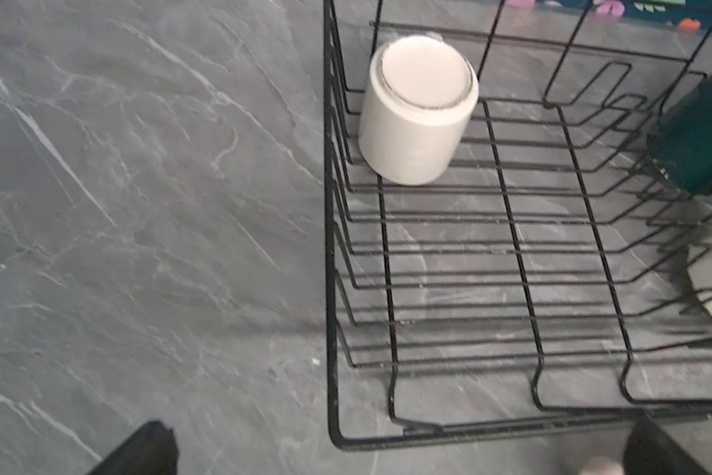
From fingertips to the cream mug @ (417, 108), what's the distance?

25.9 centimetres.

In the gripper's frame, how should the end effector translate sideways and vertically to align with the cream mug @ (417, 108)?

0.6 centimetres right, 2.6 centimetres down.

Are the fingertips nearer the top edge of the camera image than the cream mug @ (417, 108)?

No.

